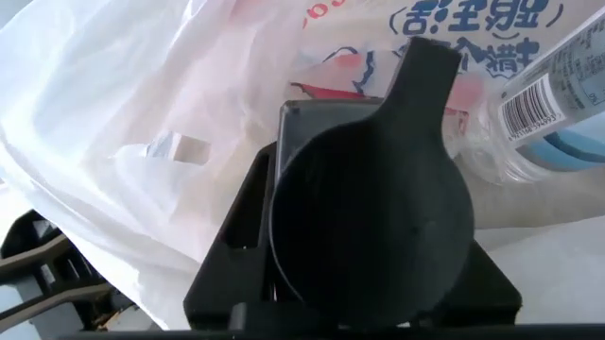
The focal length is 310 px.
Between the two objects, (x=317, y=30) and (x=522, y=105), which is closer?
(x=522, y=105)

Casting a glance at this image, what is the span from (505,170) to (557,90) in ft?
0.21

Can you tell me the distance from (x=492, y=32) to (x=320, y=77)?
11.1 centimetres

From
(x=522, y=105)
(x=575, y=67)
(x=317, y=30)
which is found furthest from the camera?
(x=317, y=30)

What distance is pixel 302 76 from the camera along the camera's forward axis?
196 millimetres

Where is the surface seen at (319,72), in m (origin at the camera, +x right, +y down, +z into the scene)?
(0.012, -0.061, 0.196)

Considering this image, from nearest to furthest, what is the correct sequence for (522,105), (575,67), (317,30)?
(575,67), (522,105), (317,30)

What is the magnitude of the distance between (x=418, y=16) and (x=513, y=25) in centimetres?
5.8

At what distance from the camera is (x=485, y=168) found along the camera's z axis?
0.608 ft

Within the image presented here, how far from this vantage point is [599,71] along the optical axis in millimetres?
104

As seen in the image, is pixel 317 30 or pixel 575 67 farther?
pixel 317 30

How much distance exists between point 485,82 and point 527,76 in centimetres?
6.0

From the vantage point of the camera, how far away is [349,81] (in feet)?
0.67

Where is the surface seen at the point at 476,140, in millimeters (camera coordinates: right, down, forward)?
(106, -16, 186)

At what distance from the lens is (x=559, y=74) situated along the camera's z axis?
11.8 cm

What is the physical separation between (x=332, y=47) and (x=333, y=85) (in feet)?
0.08

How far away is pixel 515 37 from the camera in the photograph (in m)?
0.19

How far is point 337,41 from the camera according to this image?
188 mm

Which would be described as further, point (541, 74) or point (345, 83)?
point (345, 83)

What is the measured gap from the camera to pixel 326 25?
0.18m

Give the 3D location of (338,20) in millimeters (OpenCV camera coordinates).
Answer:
(22, -85, 178)

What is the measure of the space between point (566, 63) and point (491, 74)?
0.09 m

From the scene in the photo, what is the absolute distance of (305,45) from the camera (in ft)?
0.60
